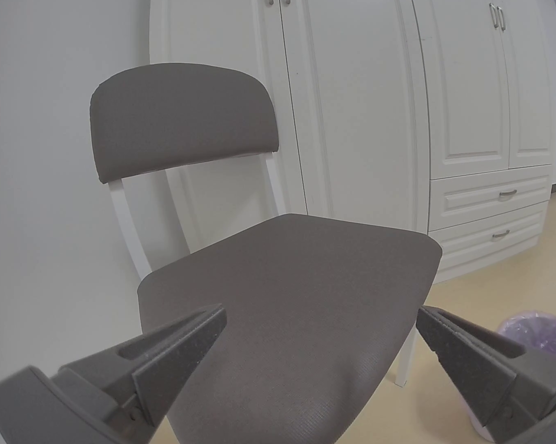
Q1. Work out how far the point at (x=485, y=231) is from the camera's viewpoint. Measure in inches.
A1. around 22.9 inches

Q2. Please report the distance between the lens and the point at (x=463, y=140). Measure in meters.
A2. around 0.481 meters

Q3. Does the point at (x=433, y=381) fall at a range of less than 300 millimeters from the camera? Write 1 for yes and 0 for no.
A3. 0

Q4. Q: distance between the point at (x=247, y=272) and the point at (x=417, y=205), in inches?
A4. around 22.3 inches

